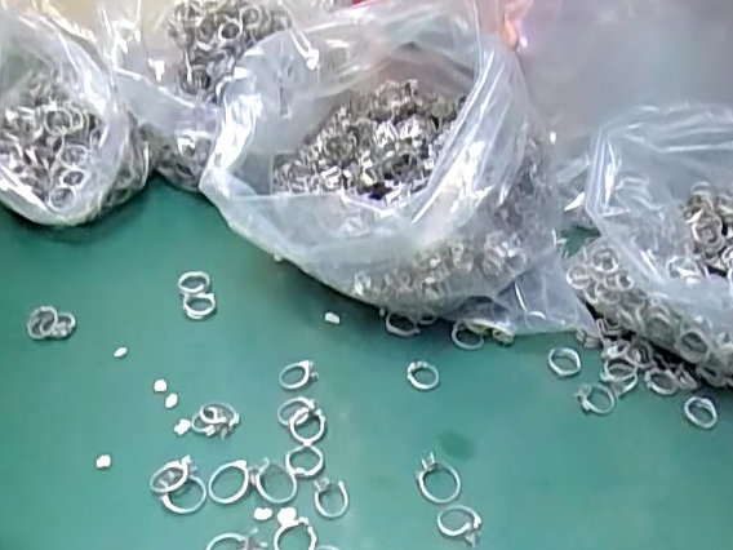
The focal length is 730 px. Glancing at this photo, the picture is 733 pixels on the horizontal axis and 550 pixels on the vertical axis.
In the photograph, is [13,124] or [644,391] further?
[13,124]

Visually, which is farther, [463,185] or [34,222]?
[34,222]

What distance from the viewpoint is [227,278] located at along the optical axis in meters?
0.52

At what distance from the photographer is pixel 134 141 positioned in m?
0.60

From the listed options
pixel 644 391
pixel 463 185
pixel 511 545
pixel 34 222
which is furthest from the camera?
pixel 34 222

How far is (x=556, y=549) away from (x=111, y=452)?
24.5cm

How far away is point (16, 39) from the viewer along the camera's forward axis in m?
0.58

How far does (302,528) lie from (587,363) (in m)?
0.21

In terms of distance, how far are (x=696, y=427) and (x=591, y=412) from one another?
2.50 inches

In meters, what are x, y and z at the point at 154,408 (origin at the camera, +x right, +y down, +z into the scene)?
(-0.124, 0.078, 0.436)

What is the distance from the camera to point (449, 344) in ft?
1.60

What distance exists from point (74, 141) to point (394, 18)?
0.27 m

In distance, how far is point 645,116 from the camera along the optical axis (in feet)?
1.48

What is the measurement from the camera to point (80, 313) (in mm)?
492

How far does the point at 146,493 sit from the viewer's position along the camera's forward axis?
38.9cm

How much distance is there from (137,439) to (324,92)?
0.858 ft

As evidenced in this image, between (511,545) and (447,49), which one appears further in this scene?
(447,49)

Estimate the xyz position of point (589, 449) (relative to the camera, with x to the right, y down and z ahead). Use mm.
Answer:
(131, 103, 425)

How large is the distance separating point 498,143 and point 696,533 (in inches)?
9.59

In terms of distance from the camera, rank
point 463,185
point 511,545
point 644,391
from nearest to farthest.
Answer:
point 511,545 < point 463,185 < point 644,391

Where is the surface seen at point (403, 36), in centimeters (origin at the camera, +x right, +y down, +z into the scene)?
(2.4, -15.5, 47.7)

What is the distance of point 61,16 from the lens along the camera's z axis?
2.406 feet

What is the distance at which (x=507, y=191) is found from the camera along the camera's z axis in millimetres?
464
